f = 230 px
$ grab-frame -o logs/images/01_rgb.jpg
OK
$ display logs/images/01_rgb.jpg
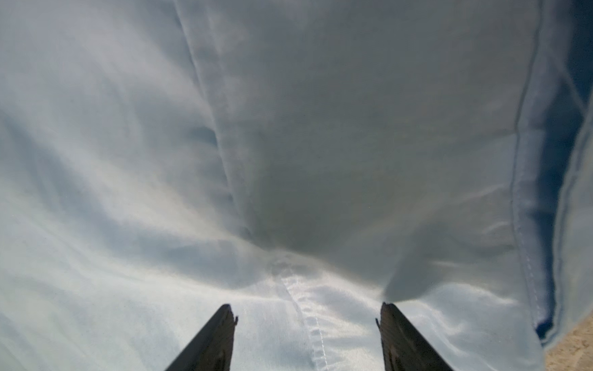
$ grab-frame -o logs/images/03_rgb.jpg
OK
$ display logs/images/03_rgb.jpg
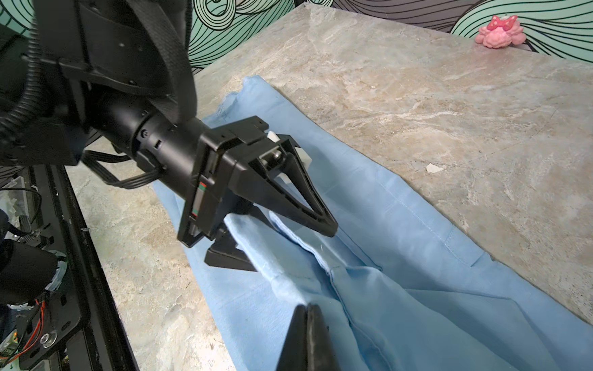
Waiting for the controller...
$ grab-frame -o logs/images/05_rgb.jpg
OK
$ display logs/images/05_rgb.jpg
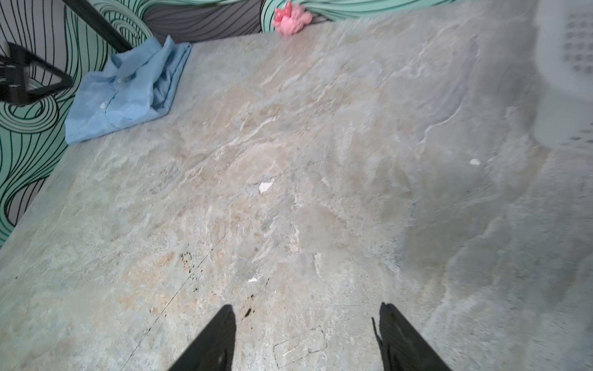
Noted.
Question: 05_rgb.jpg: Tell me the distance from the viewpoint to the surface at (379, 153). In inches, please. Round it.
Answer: Approximately 11 inches.

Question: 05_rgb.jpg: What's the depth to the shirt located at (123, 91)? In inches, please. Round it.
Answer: I'd estimate 20 inches.

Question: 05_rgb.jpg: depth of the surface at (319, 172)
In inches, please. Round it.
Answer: About 12 inches from the camera.

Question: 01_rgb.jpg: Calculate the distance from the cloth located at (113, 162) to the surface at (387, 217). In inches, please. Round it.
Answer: Close to 5 inches.

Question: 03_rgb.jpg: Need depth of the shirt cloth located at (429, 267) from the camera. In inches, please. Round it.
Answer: Roughly 9 inches from the viewpoint.

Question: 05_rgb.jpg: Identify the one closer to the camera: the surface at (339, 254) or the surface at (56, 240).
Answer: The surface at (339, 254) is in front.

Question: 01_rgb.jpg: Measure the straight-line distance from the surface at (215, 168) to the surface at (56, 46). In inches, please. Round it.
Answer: Roughly 3 inches in a straight line.

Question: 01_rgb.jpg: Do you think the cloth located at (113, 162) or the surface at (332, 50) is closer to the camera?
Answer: The surface at (332, 50), it seems.

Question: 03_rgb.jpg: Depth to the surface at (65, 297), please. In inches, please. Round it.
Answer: Its depth is about 12 inches.

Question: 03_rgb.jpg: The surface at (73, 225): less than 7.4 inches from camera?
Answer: no

